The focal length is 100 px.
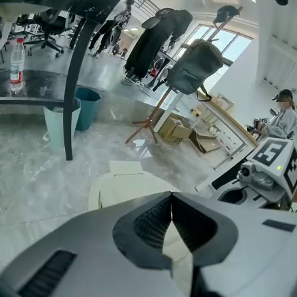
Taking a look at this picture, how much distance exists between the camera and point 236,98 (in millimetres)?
2441

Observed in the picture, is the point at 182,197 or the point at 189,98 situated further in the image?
the point at 189,98

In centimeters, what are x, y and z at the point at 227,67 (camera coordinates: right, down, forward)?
(300.8, -329.3, 257.2)

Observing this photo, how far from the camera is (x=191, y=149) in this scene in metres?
1.678

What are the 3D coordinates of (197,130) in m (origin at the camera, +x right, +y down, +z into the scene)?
(1.076, -0.401, 2.042)

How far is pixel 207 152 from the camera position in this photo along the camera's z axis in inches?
73.01

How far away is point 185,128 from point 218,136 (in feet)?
8.526

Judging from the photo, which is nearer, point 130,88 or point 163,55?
point 130,88

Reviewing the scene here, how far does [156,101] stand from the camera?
54.58 inches

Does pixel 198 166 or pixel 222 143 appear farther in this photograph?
pixel 222 143

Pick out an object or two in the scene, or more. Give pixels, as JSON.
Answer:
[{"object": "bin lid", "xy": [123, 186]}]

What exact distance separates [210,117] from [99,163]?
3618 mm

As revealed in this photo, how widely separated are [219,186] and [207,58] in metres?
1.382

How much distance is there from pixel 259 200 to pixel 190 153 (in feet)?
5.152

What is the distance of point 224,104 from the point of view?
2778 mm

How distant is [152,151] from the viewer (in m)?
1.126

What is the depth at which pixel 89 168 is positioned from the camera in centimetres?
66.9

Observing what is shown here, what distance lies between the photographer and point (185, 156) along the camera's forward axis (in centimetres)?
141.8
